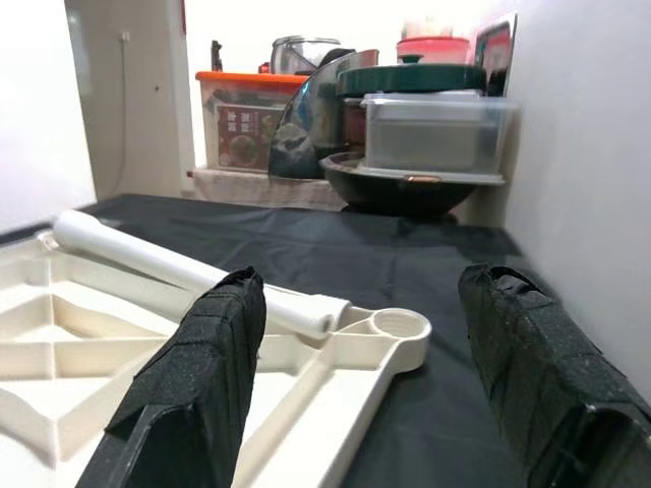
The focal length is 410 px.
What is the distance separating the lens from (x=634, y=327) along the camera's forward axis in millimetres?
374

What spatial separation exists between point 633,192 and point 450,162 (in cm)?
40.1

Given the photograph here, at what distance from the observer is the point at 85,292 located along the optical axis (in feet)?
1.461

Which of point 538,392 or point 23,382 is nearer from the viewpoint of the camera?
point 538,392

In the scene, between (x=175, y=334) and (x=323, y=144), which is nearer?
(x=175, y=334)

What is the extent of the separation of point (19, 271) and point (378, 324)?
16.51 inches

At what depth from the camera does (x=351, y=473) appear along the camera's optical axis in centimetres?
24.3

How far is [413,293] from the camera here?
19.05 inches

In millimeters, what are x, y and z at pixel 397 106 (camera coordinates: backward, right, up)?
(-748, 140, 251)

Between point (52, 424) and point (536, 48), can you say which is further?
point (536, 48)

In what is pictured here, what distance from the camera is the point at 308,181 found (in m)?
1.173

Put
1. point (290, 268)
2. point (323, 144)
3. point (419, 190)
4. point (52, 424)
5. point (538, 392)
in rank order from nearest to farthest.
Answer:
point (538, 392) → point (52, 424) → point (290, 268) → point (419, 190) → point (323, 144)

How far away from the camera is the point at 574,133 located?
0.515 m

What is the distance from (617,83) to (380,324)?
0.371 metres

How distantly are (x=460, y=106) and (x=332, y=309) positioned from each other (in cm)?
55.4

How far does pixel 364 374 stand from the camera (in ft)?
1.038

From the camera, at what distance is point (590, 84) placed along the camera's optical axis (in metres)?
0.484

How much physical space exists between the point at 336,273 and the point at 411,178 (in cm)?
30.8

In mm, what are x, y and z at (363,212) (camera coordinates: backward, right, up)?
(-894, 92, 63)

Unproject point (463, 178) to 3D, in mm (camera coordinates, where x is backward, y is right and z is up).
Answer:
(-751, 264, 118)

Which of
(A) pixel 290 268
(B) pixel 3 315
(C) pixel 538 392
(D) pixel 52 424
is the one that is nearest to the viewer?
(C) pixel 538 392

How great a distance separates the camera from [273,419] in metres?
0.255

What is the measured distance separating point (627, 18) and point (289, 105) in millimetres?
819
